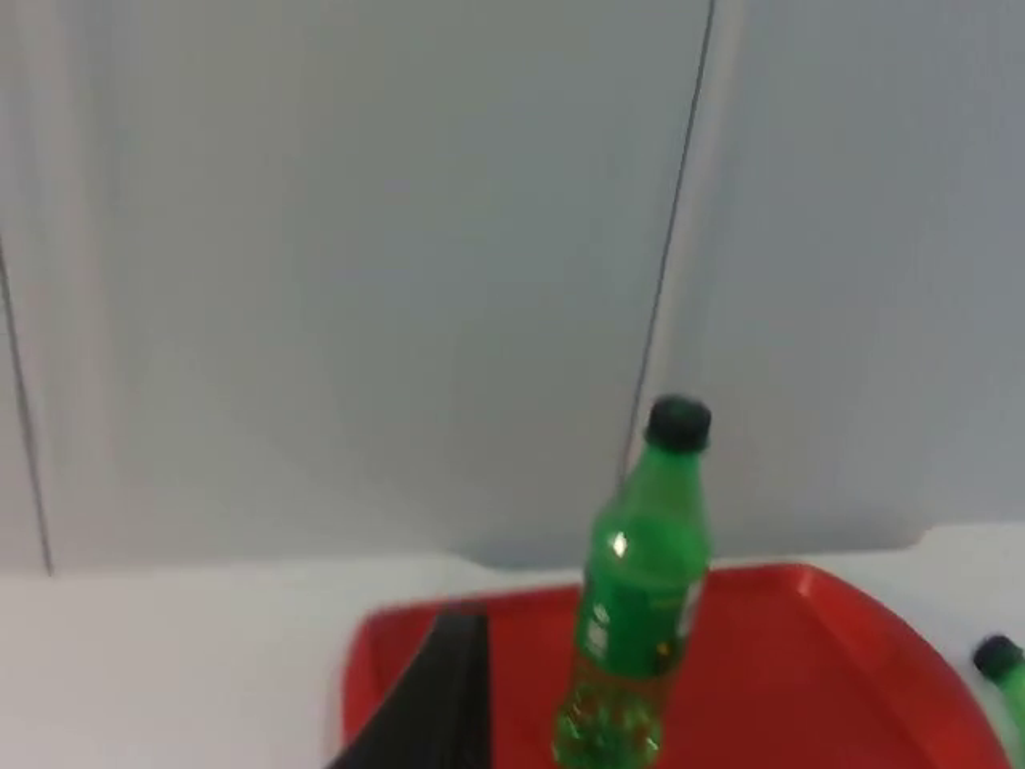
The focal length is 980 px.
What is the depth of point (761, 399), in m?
0.712
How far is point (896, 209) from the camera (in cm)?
64.8
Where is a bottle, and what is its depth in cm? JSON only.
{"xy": [649, 553], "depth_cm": 46.9}
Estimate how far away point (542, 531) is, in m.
0.733
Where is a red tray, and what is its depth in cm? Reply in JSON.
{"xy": [806, 676], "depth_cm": 65.3}
